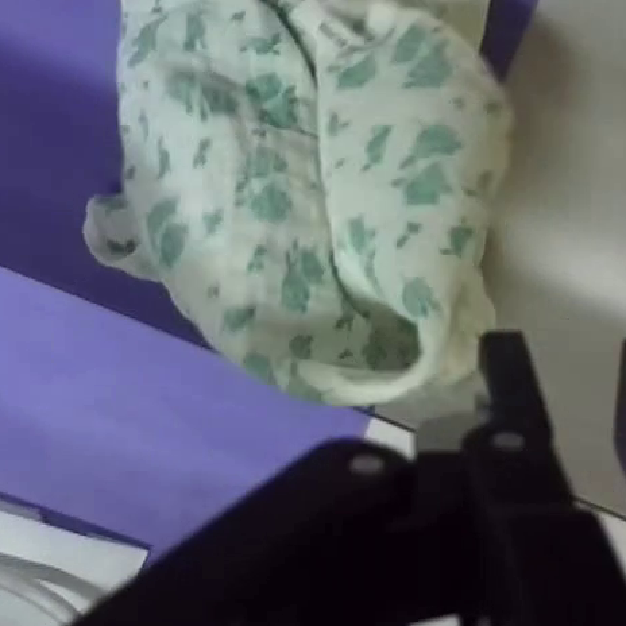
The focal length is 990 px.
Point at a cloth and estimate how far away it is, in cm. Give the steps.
Location: (316, 109)
Endpoints: (121, 119), (507, 141)
Apparent size = √((507 - 121)² + (141 - 119)²) = 387 px
Actual size ≈ 13.4 cm
Depth = focal length × actual size / apparent size = 990 × 13.4 / 387 = 34.3 cm
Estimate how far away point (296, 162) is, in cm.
32.9
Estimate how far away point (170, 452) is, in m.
0.420
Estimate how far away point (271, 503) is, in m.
0.112
